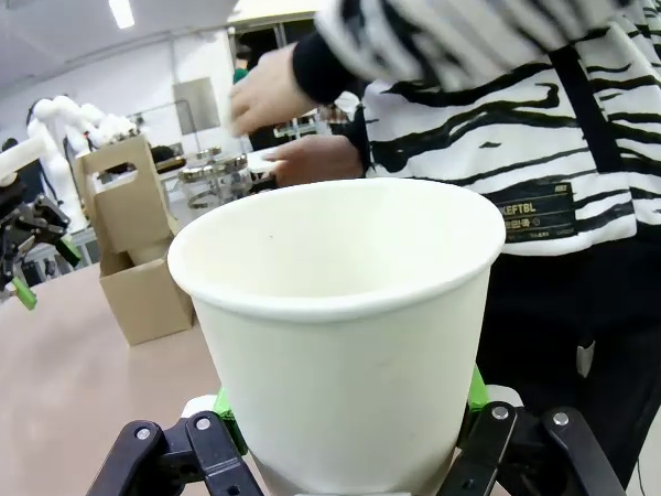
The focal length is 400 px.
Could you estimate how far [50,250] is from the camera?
174.4cm

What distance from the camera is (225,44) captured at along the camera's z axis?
222.51 inches

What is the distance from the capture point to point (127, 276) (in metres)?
0.395

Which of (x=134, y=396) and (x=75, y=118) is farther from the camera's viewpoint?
(x=75, y=118)

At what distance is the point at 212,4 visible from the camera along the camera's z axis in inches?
172.51

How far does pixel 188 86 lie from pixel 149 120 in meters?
0.798

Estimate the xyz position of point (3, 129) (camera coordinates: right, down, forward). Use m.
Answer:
(-4.950, -1.829, 4.447)

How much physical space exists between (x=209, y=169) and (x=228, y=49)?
6.239 m

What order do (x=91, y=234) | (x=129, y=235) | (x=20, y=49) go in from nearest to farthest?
(x=129, y=235), (x=91, y=234), (x=20, y=49)

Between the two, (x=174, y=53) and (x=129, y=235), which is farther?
(x=174, y=53)

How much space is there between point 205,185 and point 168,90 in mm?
6007

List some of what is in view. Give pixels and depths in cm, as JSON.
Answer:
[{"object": "pitcher", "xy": [213, 176], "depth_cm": 43.9}, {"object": "open-topped cup", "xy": [338, 312], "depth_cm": 7.0}, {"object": "carrier", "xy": [130, 247], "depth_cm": 47.5}]

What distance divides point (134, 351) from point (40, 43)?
15.888 ft

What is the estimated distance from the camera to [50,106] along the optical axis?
63.69 inches

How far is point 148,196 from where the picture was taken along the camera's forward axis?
46.4 cm

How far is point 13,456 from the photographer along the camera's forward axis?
25.4cm

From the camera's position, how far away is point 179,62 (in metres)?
5.430

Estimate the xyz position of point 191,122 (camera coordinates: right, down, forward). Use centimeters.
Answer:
(-213.2, -192.5, 572.8)
